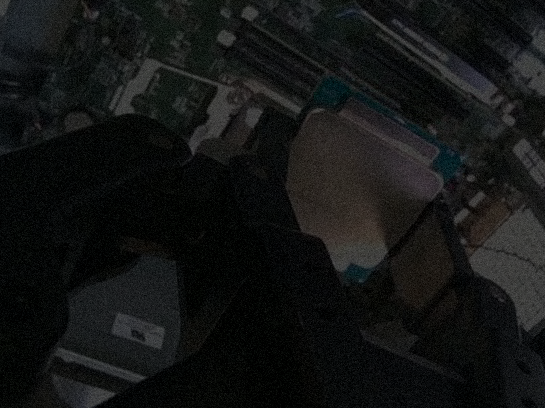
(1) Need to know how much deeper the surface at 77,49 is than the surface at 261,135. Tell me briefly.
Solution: About 21.4 cm.
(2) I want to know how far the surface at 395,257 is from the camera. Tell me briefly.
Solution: 15.1 cm from the camera.
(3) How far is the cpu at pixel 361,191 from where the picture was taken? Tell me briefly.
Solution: Maybe 13.9 cm.
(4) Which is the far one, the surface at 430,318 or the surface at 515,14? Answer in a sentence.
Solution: The surface at 515,14 lies farther out.
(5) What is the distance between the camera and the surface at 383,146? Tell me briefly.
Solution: 13.3 cm or so.
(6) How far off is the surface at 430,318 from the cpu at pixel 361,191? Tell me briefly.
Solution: 3.7 cm
